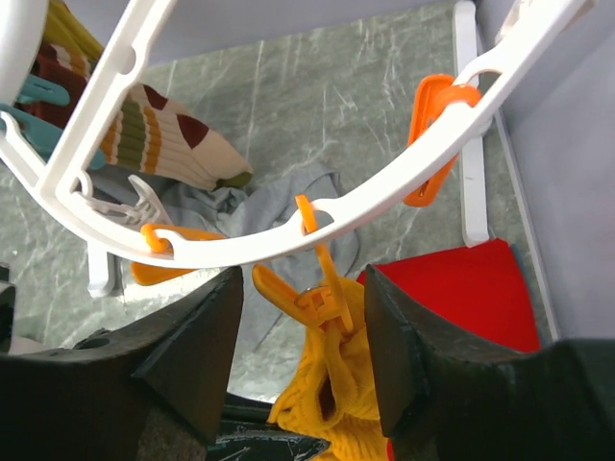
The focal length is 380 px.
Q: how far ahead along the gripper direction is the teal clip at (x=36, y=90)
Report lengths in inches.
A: 6 inches
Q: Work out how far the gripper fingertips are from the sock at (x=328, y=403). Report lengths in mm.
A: 71 millimeters
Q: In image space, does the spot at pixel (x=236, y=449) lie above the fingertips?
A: no
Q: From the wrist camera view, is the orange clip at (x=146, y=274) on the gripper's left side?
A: yes
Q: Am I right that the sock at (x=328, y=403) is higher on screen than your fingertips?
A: no
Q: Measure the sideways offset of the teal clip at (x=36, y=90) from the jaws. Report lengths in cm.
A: left 18 centimeters
